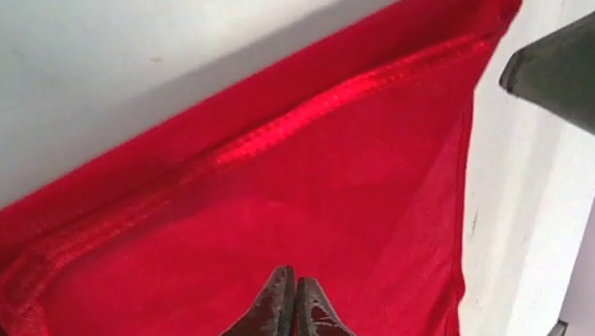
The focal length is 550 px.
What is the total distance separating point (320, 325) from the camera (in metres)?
0.101

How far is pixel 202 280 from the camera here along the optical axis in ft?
0.556

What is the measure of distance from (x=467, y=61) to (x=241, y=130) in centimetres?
13.4

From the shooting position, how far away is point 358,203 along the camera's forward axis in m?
0.226

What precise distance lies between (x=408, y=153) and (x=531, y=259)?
0.289 metres

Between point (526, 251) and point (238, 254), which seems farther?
point (526, 251)

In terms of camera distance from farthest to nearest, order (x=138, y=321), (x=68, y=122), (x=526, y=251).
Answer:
(x=526, y=251) → (x=138, y=321) → (x=68, y=122)

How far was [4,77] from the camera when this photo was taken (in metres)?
0.112

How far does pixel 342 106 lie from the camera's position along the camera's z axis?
19.7 cm

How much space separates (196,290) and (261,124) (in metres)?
0.055

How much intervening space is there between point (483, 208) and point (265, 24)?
228mm

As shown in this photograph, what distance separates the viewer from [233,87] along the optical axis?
0.158m

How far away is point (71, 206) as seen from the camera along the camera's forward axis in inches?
5.11

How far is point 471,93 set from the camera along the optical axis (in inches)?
10.68

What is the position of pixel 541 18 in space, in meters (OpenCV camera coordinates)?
(0.140, -0.085, 0.322)

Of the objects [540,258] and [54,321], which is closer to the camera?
[54,321]

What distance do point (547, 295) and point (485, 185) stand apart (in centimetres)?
30.2

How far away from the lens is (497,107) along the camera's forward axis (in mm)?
311

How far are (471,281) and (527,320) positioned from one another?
216mm

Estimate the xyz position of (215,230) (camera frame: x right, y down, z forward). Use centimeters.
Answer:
(-2.5, 1.9, 16.8)

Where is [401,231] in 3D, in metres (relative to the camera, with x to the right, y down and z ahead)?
(0.049, 0.031, 0.260)

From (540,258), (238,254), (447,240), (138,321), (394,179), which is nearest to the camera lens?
(138,321)

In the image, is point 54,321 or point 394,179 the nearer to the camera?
point 54,321
